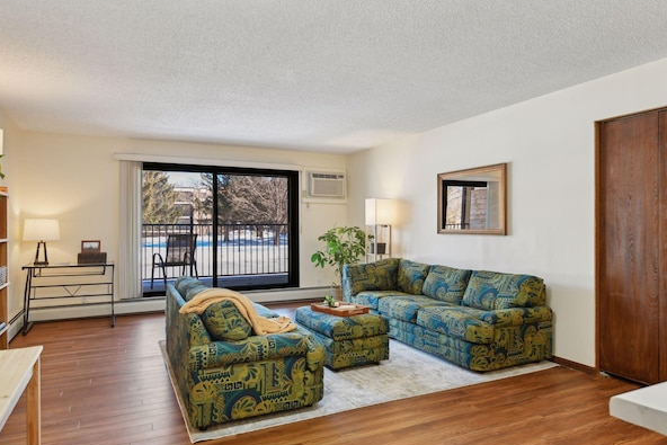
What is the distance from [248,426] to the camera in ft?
8.88

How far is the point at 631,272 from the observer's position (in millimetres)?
3466

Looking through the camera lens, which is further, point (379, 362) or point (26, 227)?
point (26, 227)

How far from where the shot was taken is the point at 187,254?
667 centimetres

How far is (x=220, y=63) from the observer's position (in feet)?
10.8

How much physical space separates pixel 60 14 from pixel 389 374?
11.1 feet

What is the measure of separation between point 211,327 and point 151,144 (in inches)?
170

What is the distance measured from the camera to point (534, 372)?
3.72m

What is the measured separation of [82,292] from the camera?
233 inches

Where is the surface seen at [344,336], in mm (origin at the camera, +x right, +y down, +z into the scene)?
(90, 961, 3704)

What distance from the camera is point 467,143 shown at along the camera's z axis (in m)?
5.03

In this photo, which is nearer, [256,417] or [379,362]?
[256,417]

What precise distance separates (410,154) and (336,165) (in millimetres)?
1895

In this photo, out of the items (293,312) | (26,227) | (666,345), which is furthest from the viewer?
(293,312)

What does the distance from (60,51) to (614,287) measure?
179 inches

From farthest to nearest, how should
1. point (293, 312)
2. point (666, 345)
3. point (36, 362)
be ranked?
point (293, 312) → point (666, 345) → point (36, 362)

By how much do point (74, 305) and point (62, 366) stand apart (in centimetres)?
225

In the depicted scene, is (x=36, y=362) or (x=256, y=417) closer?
(x=36, y=362)

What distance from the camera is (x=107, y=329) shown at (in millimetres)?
5258

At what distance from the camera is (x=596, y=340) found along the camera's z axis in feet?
12.0

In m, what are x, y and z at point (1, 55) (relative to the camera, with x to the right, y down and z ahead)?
(-2.35, -1.18, 3.11)

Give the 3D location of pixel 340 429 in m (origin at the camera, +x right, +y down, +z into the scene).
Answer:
(0.04, 1.26, 2.66)

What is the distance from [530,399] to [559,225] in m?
1.61
